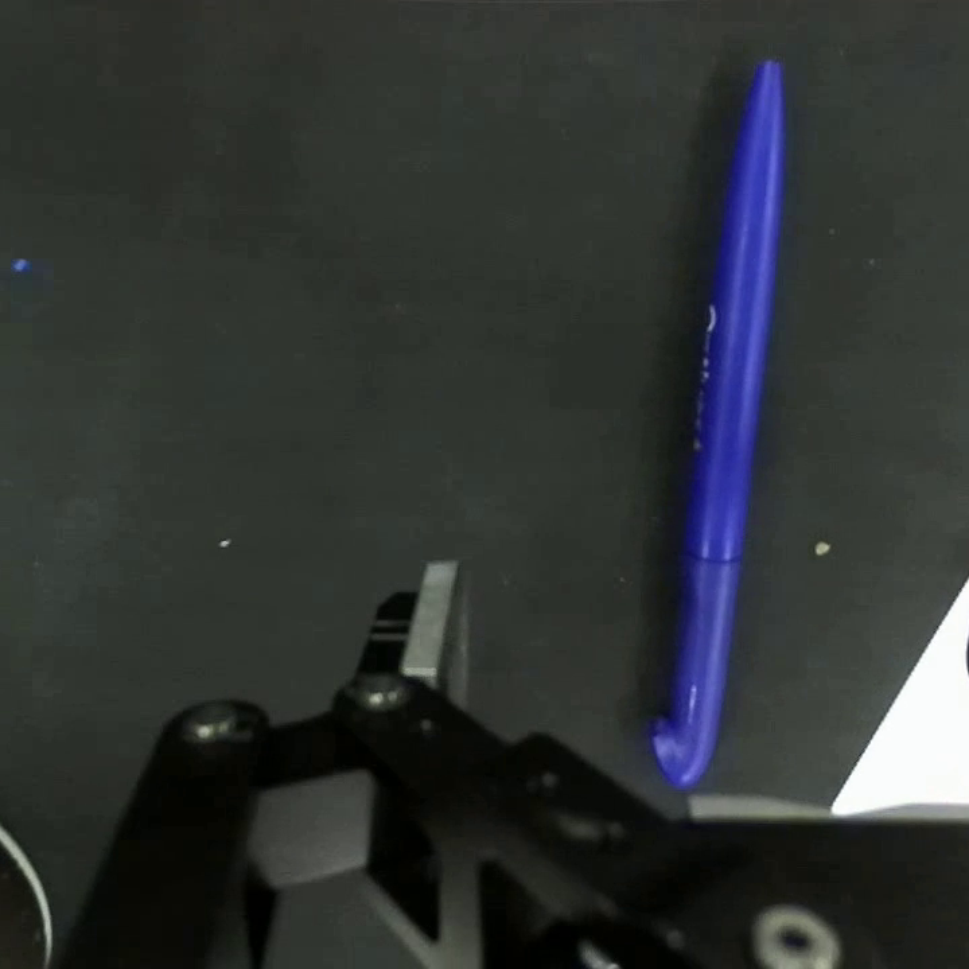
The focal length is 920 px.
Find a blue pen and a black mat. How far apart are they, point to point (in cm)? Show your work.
Blue pen: at (718, 405), depth ≈ 17.0 cm
Black mat: at (121, 325), depth ≈ 16.1 cm
Offset in the image plane ≈ 10.7 cm
Depth offset = 17.0 − 16.1 = 0.9 cm
Total distance = √(offset in the image plane² + depth offset²) = √(10.7² + 0.9²) = 10.7 cm
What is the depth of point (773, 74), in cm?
15.4
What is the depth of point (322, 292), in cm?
16.3
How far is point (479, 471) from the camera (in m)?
0.177
